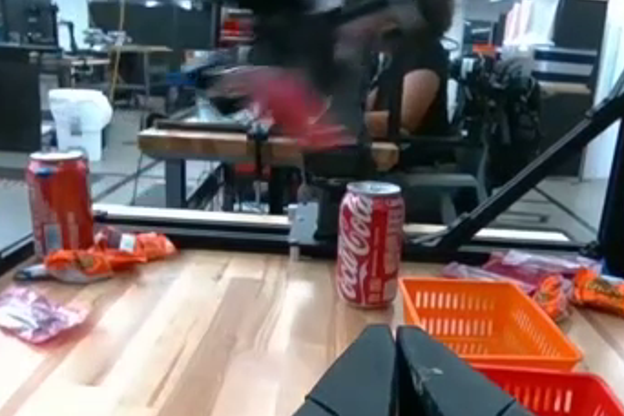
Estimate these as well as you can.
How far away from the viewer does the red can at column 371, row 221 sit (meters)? Maybe 0.586 meters.
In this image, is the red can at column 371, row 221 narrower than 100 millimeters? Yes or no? yes
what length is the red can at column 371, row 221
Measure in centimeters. Around 12.7 centimeters, longest side.
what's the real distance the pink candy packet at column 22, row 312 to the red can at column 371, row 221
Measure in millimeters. ~341 millimeters
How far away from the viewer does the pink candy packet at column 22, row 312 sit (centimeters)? 55.1 centimeters.
